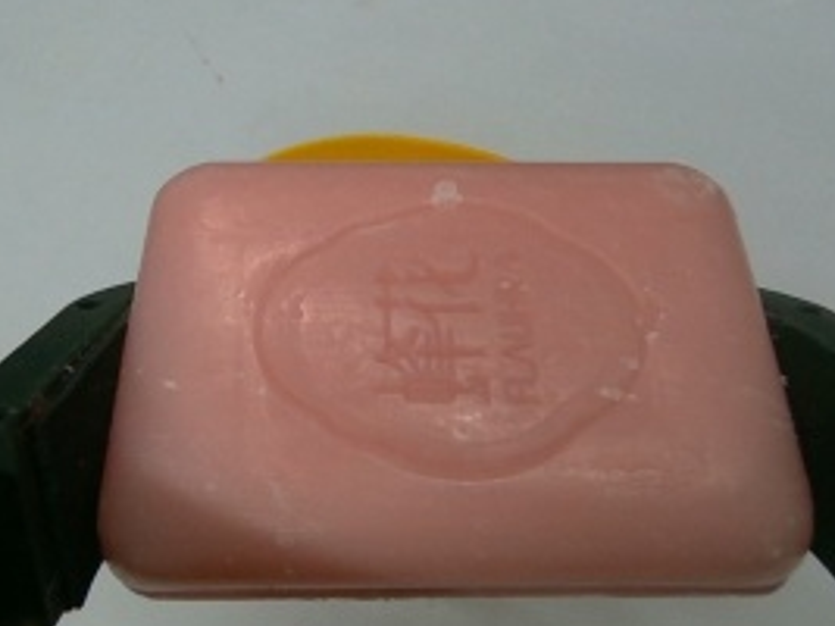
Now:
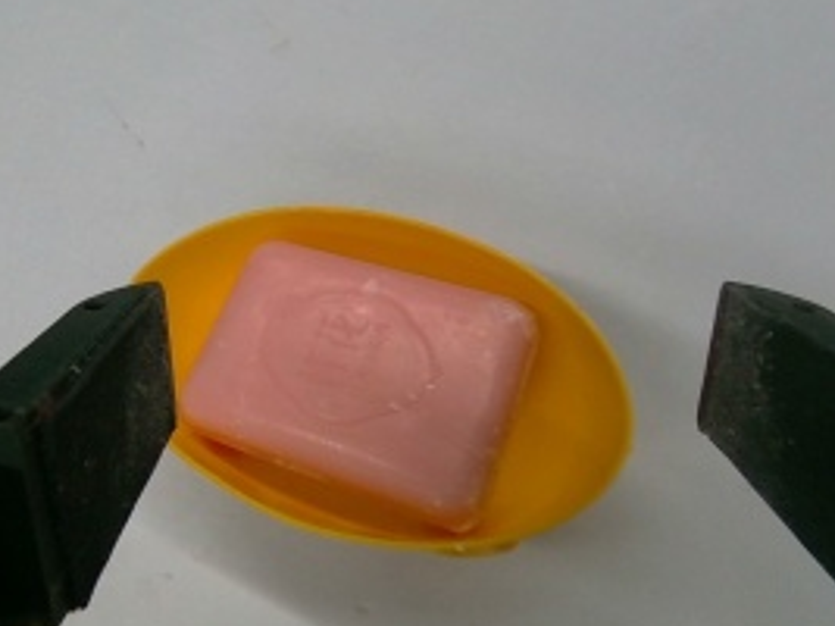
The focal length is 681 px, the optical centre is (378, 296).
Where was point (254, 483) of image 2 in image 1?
hidden
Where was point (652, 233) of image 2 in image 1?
hidden
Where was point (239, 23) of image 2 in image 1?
out of view
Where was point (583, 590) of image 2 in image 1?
hidden
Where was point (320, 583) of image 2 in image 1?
hidden
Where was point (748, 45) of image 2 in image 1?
out of view
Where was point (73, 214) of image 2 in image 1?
[149, 140]
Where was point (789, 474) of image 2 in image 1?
on the gripper
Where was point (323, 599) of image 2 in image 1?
hidden
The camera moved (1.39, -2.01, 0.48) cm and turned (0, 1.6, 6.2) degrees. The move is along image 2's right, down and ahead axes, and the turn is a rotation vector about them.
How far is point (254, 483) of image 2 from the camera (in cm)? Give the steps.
Same point in image 1: hidden, so can't triangulate
Depth by eye ≈ 15.5 cm
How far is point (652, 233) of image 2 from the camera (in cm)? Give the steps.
Same point in image 1: hidden, so can't triangulate
Depth by eye ≈ 21.6 cm
